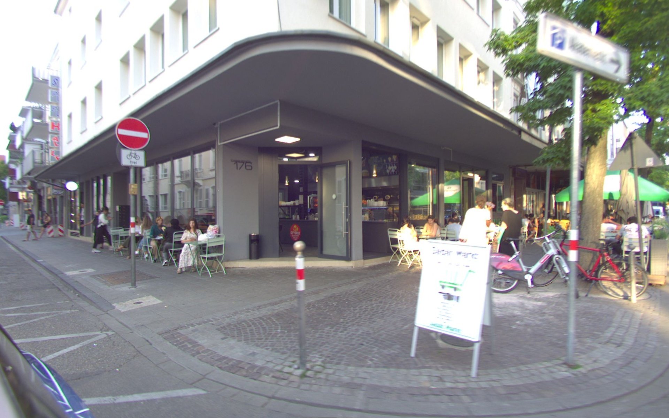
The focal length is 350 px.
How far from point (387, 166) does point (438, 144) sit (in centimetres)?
174

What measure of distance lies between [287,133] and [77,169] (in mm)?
14178

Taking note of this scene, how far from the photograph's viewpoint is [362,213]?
27.5 ft

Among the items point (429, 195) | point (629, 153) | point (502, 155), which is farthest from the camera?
point (429, 195)

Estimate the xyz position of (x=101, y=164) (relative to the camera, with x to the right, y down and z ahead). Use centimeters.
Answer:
(-987, -183, 1506)

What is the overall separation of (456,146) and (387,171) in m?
2.46

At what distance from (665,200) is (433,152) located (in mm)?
9803

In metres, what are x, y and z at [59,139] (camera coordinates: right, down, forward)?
(-17.41, -4.28, 22.43)

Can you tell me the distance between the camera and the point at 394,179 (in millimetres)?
11358

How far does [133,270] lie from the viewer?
8.75m

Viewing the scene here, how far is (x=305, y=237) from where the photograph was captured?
12.1m

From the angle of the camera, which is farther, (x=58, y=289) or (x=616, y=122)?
(x=58, y=289)

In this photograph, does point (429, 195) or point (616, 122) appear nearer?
point (616, 122)

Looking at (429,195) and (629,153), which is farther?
(429,195)

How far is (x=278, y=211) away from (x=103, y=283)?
4088 millimetres

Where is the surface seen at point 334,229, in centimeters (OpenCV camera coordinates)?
(13, 53, 869)

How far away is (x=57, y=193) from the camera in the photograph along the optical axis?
73.2ft

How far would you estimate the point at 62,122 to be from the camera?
72.5 ft

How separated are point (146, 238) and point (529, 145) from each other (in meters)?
12.3

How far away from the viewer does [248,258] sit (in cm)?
859

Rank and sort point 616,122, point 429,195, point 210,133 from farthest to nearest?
point 429,195 > point 210,133 > point 616,122

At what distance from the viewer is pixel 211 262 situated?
808cm

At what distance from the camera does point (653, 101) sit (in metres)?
5.71
